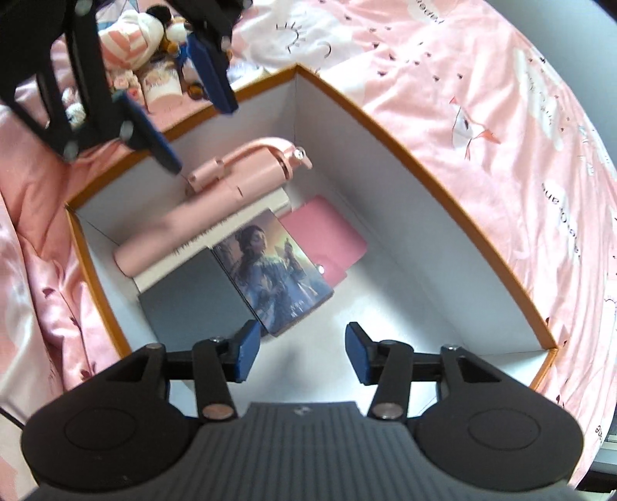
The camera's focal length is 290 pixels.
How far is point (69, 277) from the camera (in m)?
0.20
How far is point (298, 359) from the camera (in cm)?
23.4
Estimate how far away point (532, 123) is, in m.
0.38
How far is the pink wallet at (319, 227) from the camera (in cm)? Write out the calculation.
Physical size ≈ 7.2 cm
Edge pixels: (302, 205), (350, 267)
Size in the image = √((350 - 302)² + (267 - 205)²) = 78 px
Distance = focal length · physical size / size in the image = 290 · 7.2 / 78 = 26.8 cm
